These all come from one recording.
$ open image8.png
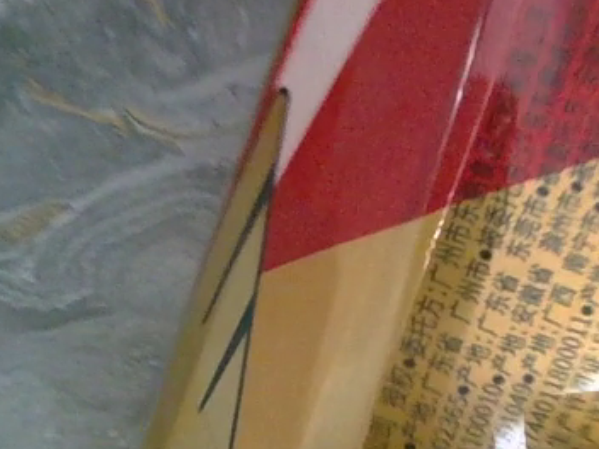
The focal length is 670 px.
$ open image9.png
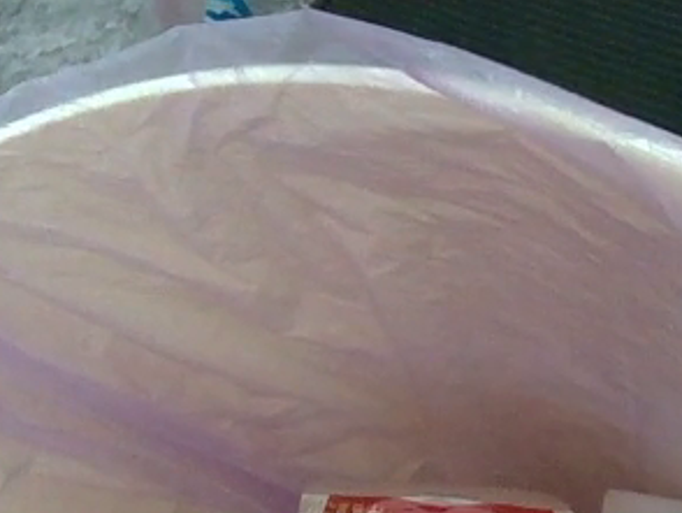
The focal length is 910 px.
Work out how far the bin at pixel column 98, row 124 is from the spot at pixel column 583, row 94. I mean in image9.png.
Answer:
10.8 in
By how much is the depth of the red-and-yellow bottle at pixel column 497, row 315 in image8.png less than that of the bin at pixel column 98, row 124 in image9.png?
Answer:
3.2 in
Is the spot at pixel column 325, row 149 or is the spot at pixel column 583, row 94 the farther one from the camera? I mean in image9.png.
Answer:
The spot at pixel column 583, row 94
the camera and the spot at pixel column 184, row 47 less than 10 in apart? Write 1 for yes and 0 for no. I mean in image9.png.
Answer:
1
